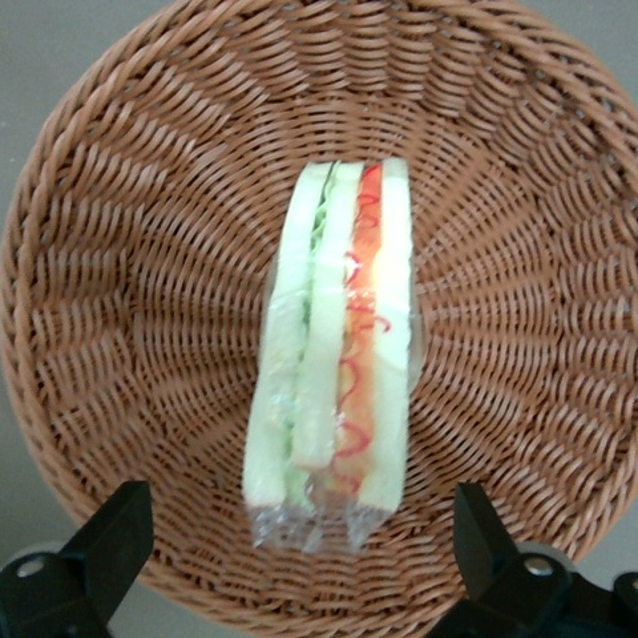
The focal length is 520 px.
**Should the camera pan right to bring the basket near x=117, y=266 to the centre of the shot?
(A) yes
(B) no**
B

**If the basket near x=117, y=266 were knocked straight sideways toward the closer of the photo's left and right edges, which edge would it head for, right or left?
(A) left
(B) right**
A

